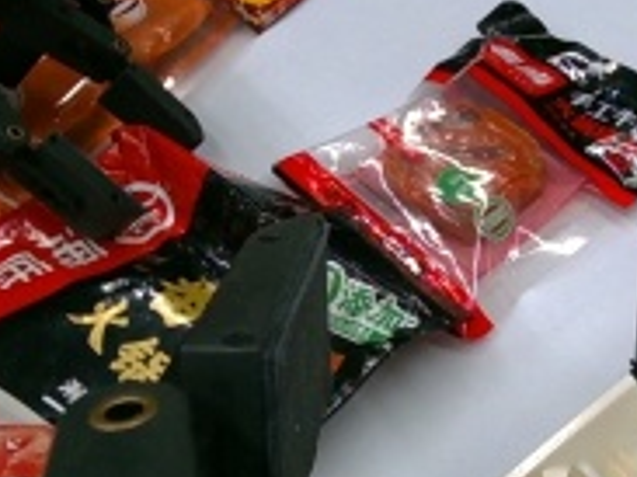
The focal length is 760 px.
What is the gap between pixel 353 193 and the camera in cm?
29.1

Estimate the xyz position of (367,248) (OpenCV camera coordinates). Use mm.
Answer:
(17, 4, 261)

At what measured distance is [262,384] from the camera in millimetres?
70

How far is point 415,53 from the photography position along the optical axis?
0.368m

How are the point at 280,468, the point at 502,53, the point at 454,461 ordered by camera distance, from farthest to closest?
the point at 502,53 > the point at 454,461 > the point at 280,468

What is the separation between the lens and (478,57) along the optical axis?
333 millimetres

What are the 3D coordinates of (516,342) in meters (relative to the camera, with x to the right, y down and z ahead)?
(0.069, 0.036, 0.255)

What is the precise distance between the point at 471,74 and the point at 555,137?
0.151ft

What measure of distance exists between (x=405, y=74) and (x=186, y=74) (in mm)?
104

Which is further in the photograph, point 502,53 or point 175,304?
point 502,53

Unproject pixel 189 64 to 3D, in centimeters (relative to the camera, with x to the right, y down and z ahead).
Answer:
(-6.0, -8.3, 37.1)

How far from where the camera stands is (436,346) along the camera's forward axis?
0.258 metres

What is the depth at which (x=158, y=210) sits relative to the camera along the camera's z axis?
0.946 ft

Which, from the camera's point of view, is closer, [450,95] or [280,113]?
[450,95]

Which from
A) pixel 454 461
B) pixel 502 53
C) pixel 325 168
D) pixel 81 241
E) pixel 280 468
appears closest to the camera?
pixel 280 468

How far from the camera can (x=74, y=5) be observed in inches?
11.61

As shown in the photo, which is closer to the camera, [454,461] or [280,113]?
[454,461]

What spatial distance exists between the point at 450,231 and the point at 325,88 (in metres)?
0.114

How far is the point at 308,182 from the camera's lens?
29.7 cm

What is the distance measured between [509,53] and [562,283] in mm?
121

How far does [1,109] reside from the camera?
0.833 ft

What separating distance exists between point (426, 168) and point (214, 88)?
0.415 ft

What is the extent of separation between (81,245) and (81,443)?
22.1cm
